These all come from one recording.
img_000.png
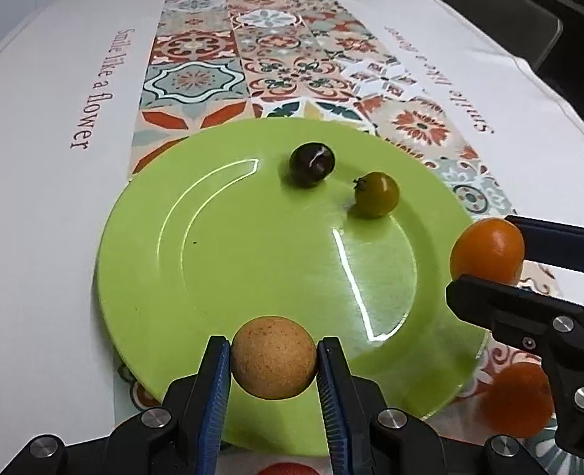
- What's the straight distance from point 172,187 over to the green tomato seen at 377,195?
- approx. 12.4 cm
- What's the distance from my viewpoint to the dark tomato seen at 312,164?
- approx. 23.5 cm
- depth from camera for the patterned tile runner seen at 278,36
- approx. 42.9 cm
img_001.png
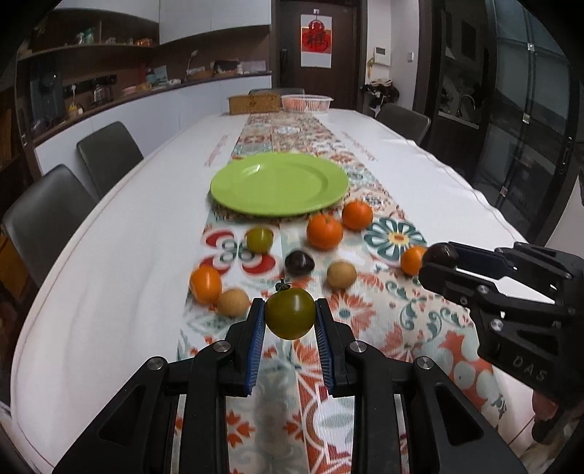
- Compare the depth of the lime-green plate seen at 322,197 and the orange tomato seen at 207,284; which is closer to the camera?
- the orange tomato
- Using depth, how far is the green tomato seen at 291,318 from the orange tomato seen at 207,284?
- approx. 11.2 cm
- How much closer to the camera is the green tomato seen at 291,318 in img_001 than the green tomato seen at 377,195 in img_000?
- 12.1 cm
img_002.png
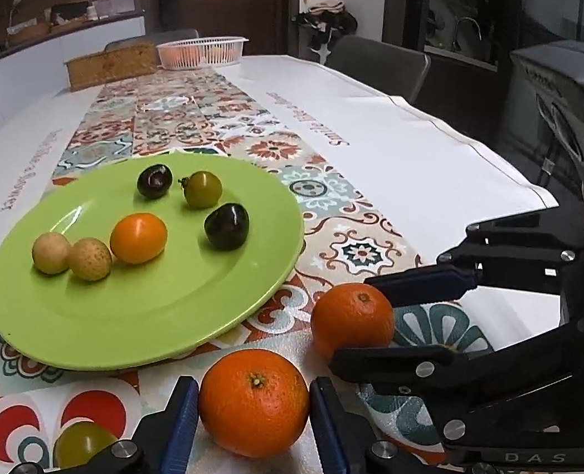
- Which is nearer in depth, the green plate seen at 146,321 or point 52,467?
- point 52,467
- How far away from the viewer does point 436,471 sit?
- approx. 6.6 cm
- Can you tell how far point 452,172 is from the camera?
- approx. 37.3 cm
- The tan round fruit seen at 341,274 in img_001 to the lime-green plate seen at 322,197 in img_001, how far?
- approx. 14.4 cm
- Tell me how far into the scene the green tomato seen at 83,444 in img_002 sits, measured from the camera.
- approx. 9.4 cm
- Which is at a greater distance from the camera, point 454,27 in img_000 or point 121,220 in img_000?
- point 454,27 in img_000
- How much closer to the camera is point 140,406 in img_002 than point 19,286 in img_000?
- 5.4 cm
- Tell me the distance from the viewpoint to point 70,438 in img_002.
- approx. 9.4 cm
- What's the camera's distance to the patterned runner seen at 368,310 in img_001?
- approx. 19.5 cm
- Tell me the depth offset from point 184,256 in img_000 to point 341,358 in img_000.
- approx. -9.6 cm
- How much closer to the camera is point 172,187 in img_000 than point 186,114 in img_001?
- 145.2 cm
